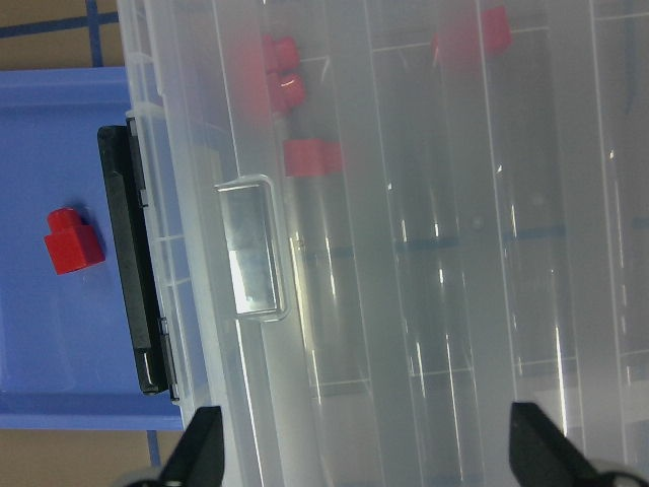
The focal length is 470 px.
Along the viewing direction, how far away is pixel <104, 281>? About 0.460 m.
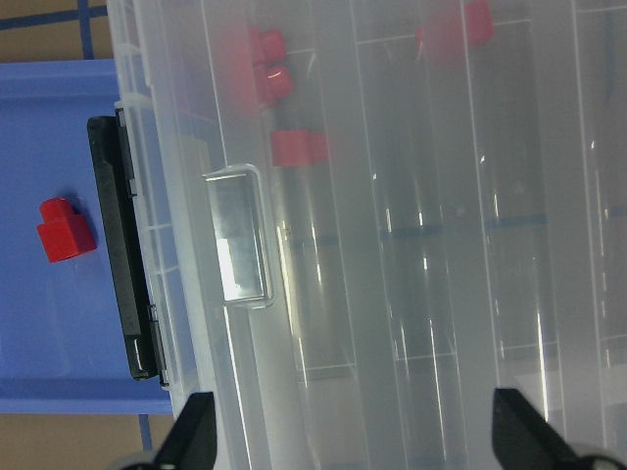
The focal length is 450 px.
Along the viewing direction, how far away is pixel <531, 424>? About 0.121 m.
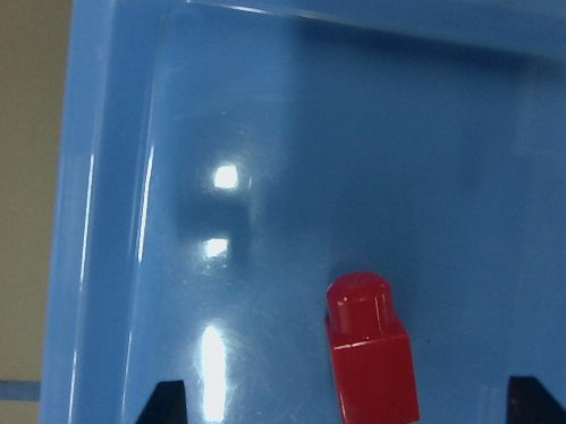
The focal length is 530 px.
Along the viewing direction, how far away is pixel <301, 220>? About 0.222 m.
